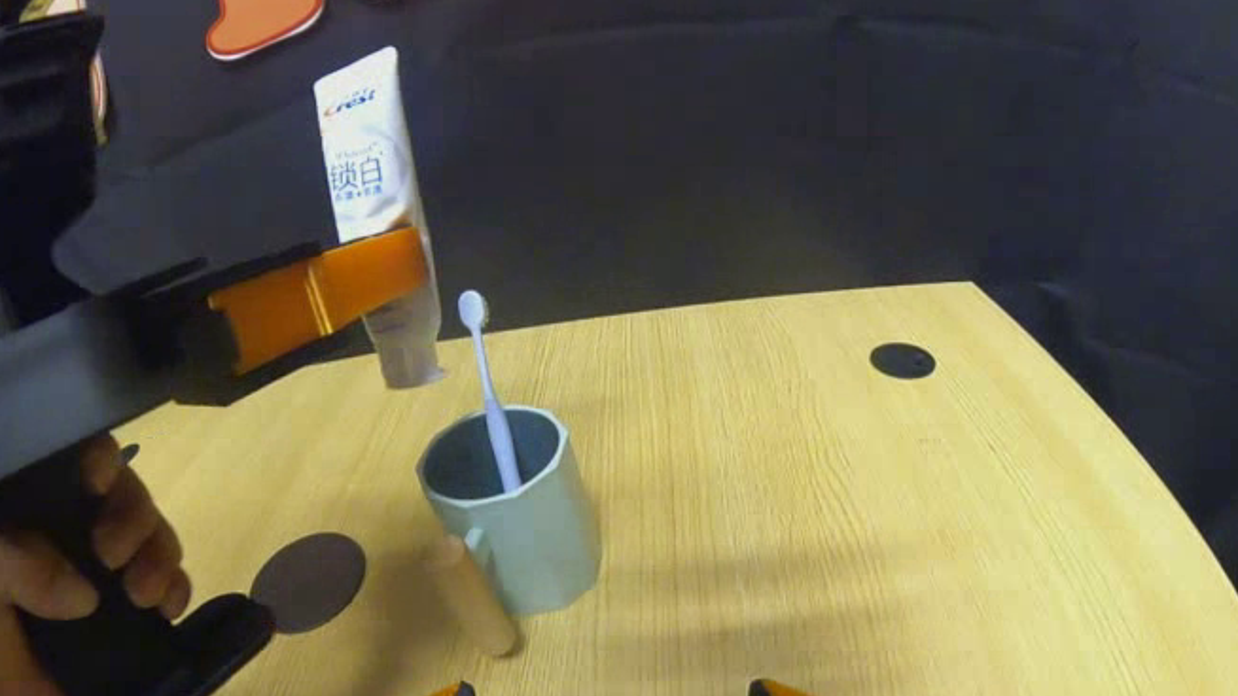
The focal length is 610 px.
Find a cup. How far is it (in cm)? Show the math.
Pixel: (530, 539)
Edge pixels: (449, 531), (583, 489)
Size in the image = sqrt((583 - 449)^2 + (531 - 489)^2) = 140 px
True size ≈ 6.3 cm
Depth = focal length * true size / size in the image = 610 * 6.3 / 140 = 27.4 cm
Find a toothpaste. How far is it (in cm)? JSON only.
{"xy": [362, 123], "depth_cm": 19.0}
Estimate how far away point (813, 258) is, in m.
0.480
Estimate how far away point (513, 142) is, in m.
0.405
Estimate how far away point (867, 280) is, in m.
0.494
